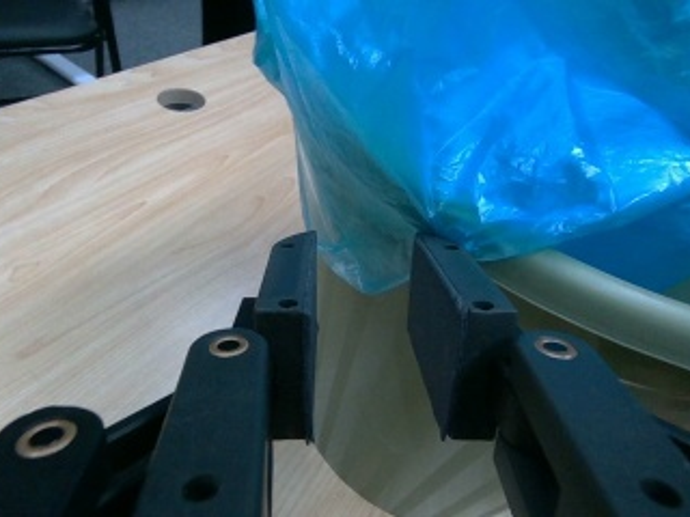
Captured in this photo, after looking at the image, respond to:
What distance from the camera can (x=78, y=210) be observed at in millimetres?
347

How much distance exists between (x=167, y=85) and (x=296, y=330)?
0.51 meters

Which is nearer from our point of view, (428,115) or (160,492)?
(160,492)

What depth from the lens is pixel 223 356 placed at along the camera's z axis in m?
0.07

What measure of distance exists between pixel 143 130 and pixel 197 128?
0.05 metres

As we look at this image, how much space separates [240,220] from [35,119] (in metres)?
0.23

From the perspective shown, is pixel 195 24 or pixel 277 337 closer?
pixel 277 337

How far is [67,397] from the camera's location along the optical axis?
24.8 centimetres

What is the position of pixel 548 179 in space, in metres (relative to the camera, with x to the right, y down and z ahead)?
(0.056, -0.022, 0.132)

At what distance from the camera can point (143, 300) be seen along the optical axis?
0.30 metres

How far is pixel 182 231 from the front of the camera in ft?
1.16

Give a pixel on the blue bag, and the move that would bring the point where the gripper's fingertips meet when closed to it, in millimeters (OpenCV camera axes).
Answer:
(514, 130), offset (44, -44, 21)

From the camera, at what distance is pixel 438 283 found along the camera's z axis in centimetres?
8.8

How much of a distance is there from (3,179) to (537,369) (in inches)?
16.43

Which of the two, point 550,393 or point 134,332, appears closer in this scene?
point 550,393

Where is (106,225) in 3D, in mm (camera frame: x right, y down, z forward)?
(-179, -25, 341)

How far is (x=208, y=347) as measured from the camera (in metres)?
0.07

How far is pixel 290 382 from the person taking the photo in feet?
0.25
